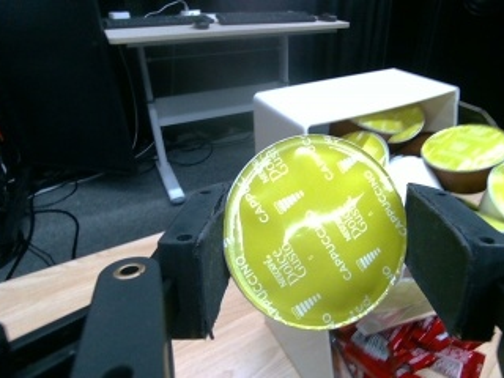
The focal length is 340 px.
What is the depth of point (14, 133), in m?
1.526
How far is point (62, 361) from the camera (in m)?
0.060
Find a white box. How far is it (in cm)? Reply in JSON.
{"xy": [298, 109], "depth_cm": 20.9}
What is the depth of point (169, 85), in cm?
180.2
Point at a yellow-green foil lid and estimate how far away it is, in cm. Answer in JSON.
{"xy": [315, 213], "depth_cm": 8.7}
